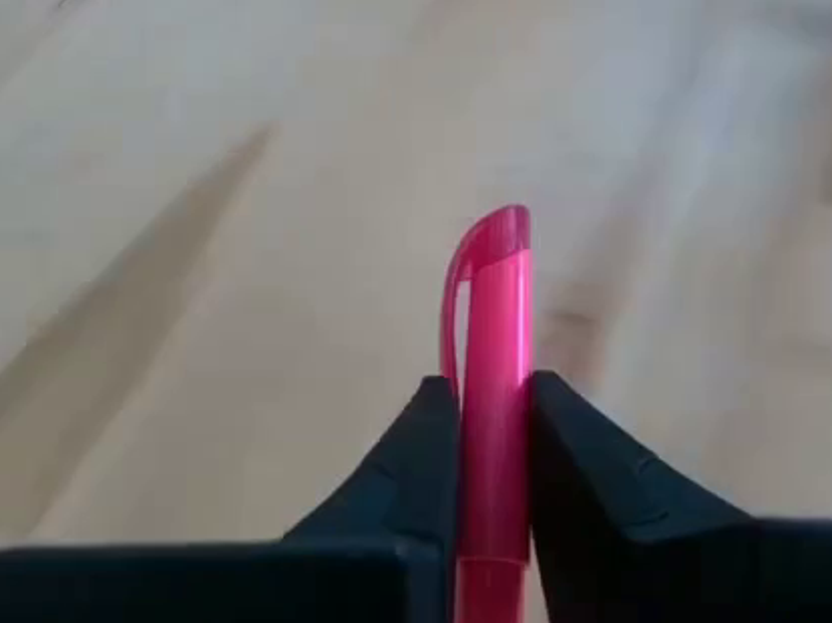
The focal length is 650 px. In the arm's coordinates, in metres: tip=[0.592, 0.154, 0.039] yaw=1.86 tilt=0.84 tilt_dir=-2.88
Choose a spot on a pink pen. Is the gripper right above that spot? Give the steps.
Pink pen: pixel (487, 300)
Spot straight below the gripper: (487, 402)
Gap right in the image ≈ -0.001 m
Gap up in the image ≈ 0.014 m
Image right, in the arm's axes = (cos(yaw), sin(yaw)) = (cos(1.86), sin(1.86)) = (-0.285, 0.958)
Image up, in the arm's axes = (-sin(yaw), cos(yaw)) = (-0.958, -0.285)
Move = gap right × image right + gap up × image up = -0.001 × (-0.285, 0.958) + 0.014 × (-0.958, -0.285) = (-0.013, -0.005) m
Target = tip + move = (0.592, 0.154) + (-0.013, -0.005) = (0.579, 0.149) m
Length of the move = √((-0.013)² + (-0.005)²) = 0.014 m
Lined up (within 0.02 m)? 0.014 < 0.02, so yes
